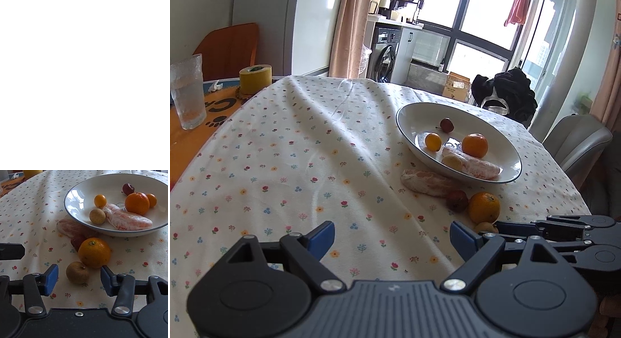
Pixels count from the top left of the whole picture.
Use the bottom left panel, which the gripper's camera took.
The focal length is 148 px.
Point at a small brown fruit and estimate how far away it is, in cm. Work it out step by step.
Position in the image: (77, 272)
Edges: (70, 281), (85, 265)
Apparent size = √((85 − 70)² + (281 − 265)²) = 22 px
Real size ≈ 2.5 cm
Depth = focal length × real size / apparent size = 148 × 2.5 / 22 = 16.8 cm
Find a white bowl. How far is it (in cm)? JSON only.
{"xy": [75, 199], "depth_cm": 27.3}
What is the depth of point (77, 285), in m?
0.167
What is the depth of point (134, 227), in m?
0.198
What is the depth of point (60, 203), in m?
0.329
